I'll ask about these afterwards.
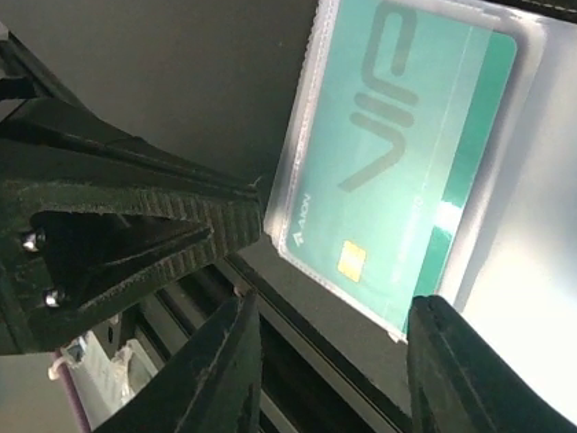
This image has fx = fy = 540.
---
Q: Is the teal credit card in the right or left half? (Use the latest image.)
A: Right.
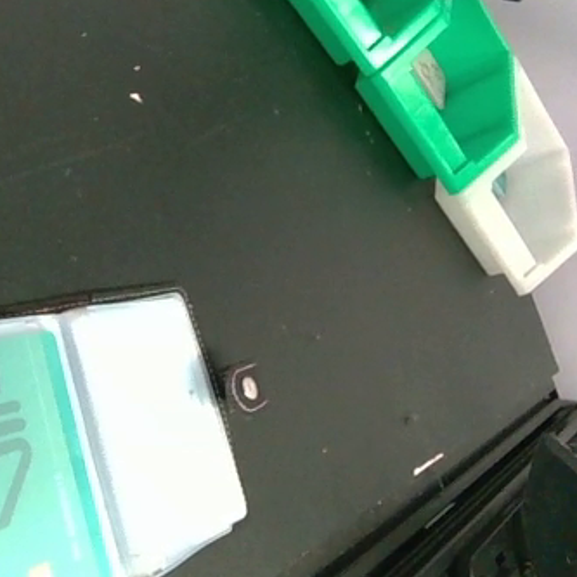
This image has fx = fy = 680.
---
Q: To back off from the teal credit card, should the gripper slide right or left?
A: Right.
